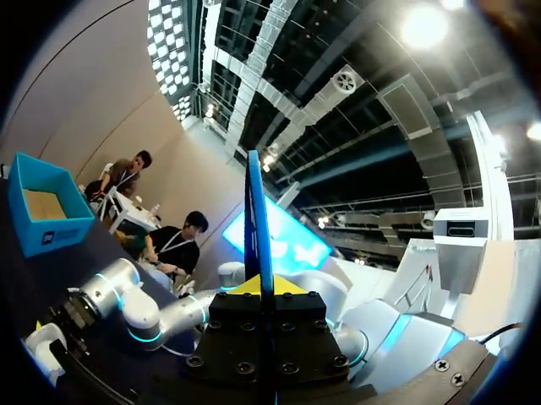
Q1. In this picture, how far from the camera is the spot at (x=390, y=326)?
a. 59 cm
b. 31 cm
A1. b

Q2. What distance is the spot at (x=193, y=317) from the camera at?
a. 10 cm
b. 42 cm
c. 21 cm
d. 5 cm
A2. b

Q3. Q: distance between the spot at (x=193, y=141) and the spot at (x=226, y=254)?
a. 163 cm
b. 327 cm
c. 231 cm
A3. a

